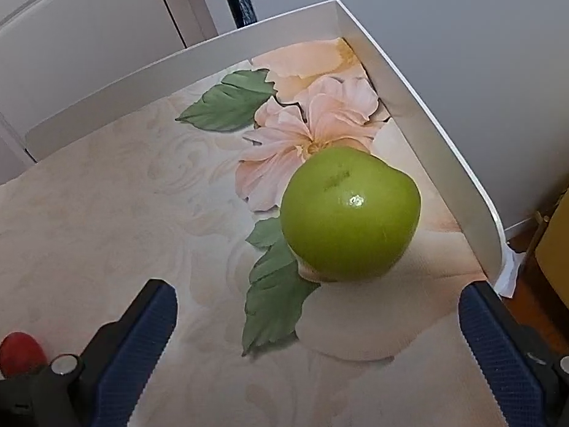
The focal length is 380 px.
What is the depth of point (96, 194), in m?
0.211
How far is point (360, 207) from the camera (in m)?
0.120
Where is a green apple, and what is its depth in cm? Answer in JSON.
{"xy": [349, 211], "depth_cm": 12.0}
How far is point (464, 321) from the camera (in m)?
0.104
